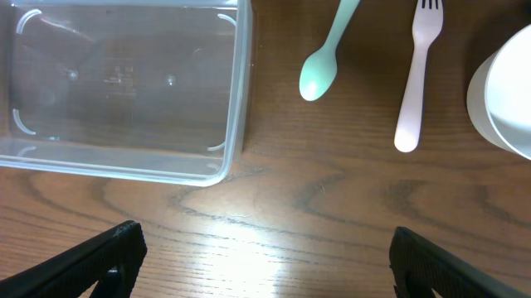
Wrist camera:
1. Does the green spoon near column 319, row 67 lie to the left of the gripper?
nope
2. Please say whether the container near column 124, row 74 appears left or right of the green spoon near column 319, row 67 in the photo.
left
